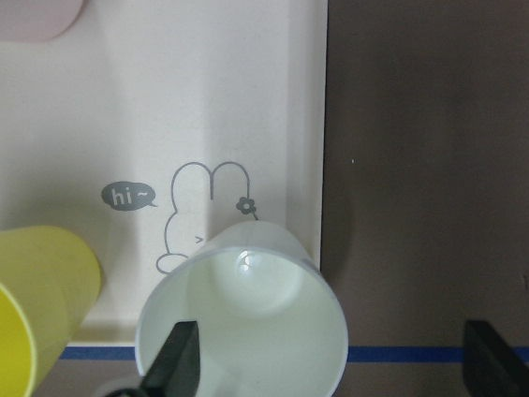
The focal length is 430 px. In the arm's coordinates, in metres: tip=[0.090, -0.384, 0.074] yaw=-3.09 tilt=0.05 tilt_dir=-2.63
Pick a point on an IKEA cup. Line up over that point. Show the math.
IKEA cup: pixel (265, 308)
Where the gripper would land: (334, 326)
Offset right in the picture ≈ -0.030 m
Offset up in the picture ≈ -0.024 m (as if seen from straight overhead; perspective puts the point's pixel above the landing spot)
Picture right, in the arm's axes = (cos(yaw), sin(yaw)) = (cos(-3.09), sin(-3.09)) = (-0.999, -0.052)
Picture up, in the arm's axes = (-sin(yaw), cos(yaw)) = (0.052, -0.999)
Move = offset right × picture right + offset up × picture up = -0.030 × (-0.999, -0.052) + (-0.024) × (0.052, -0.999) = (0.029, 0.026) m
New position = tip + move = (0.090, -0.384) + (0.029, 0.026) = (0.119, -0.358) m
Length of the move = √(0.029² + 0.026²) = 0.039 m
Lined up before the move (within 0.02 m)? 0.039 ≥ 0.02, so no
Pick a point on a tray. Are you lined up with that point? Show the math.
Tray: pixel (163, 124)
Where the gripper would land: (334, 326)
Offset right in the picture ≈ -0.081 m
Offset up in the picture ≈ 0.078 m
Picture right, in the arm's axes = (cos(yaw), sin(yaw)) = (cos(-3.09), sin(-3.09)) = (-0.999, -0.052)
Picture up, in the arm's axes = (-sin(yaw), cos(yaw)) = (0.052, -0.999)
Move = offset right × picture right + offset up × picture up = -0.081 × (-0.999, -0.052) + 0.078 × (0.052, -0.999) = (0.085, -0.074) m
New position = tip + move = (0.090, -0.384) + (0.085, -0.074) = (0.175, -0.458) m
Length of the move = √(0.085² + (-0.074)²) = 0.113 m
Lined up (within 0.02 m)? 0.113 ≥ 0.02, so no
